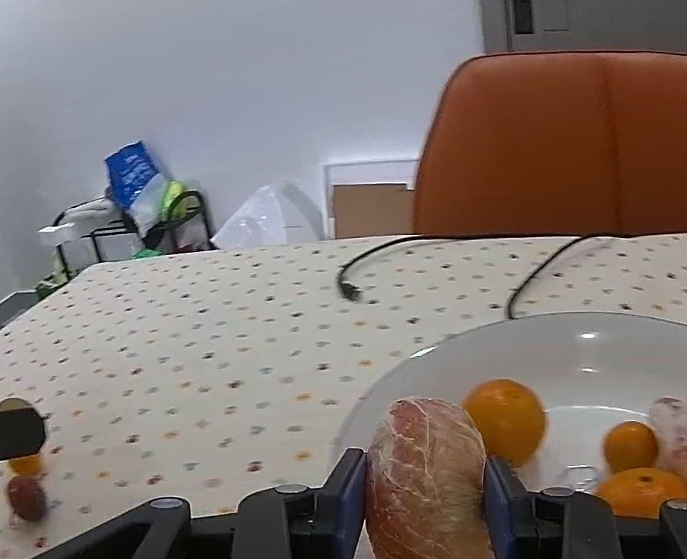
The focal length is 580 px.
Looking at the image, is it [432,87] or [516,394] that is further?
[432,87]

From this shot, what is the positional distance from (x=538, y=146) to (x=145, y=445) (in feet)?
1.61

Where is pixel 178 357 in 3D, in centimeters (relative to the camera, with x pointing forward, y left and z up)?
(39.8, 11.8, -5.3)

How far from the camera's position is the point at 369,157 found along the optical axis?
69.49 inches

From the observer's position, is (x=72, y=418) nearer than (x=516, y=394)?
No

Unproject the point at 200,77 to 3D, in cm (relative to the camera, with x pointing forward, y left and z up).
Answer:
(183.1, 49.5, 67.5)

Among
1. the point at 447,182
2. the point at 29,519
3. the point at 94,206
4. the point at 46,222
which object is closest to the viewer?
the point at 29,519

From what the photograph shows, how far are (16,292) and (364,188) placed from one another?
1.97 metres

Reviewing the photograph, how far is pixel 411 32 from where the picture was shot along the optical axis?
5.131 ft

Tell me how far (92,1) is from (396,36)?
1.17 metres

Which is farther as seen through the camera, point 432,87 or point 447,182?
point 432,87

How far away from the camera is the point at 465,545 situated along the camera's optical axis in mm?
113

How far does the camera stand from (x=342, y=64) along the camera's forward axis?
65.69 inches

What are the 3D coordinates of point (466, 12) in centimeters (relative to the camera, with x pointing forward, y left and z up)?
(149.1, -32.2, 75.9)

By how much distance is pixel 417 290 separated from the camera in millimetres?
426

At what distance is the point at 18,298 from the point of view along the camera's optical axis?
2619 millimetres

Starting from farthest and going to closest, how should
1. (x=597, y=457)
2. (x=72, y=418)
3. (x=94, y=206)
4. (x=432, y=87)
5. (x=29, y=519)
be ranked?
(x=94, y=206) > (x=432, y=87) > (x=72, y=418) > (x=29, y=519) > (x=597, y=457)

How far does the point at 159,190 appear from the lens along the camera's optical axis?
1.94 m

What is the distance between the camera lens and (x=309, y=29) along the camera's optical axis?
1.65 metres

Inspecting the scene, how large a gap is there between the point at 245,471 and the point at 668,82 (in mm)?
611

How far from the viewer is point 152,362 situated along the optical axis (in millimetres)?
397

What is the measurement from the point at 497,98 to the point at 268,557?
1.949ft

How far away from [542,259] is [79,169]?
216.2cm
